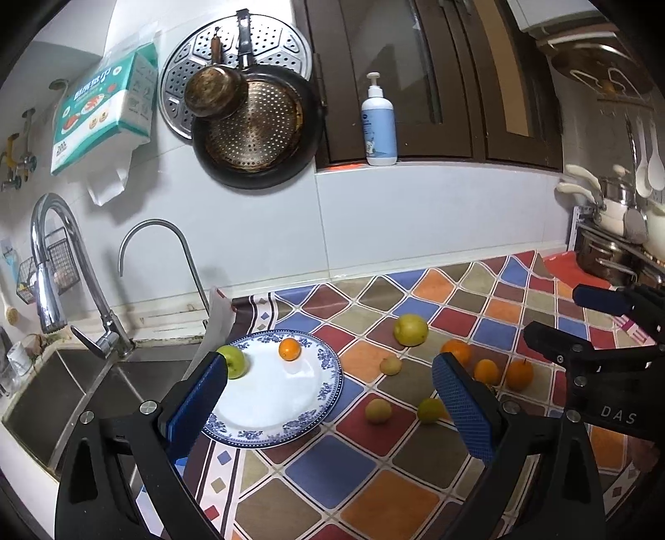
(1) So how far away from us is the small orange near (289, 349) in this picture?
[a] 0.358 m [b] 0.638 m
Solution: a
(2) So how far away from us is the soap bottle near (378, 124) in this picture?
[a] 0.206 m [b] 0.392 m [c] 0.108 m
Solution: b
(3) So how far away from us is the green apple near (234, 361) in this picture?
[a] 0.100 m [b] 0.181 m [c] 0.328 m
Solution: c
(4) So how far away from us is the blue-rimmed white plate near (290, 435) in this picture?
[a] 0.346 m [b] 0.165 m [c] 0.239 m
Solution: c
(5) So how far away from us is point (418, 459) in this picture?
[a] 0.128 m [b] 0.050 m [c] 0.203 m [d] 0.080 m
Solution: c
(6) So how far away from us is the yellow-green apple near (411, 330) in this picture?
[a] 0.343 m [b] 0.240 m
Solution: a
